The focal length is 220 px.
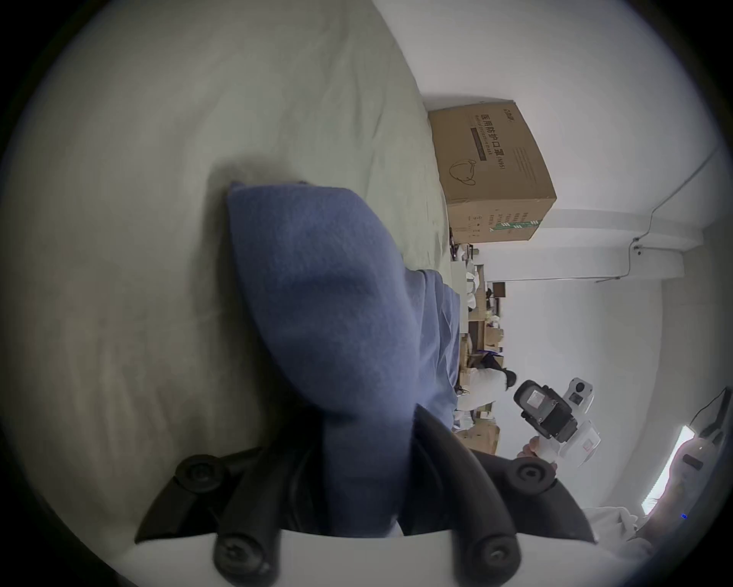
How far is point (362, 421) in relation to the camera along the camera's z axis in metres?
0.060

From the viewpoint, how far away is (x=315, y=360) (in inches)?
2.40

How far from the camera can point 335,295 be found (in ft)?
0.208

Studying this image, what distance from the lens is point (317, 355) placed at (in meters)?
0.061

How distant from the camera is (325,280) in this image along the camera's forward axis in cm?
6.3

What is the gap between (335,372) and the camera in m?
0.061

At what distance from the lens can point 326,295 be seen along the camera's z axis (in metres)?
0.063

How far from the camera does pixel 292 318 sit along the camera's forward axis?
61 mm
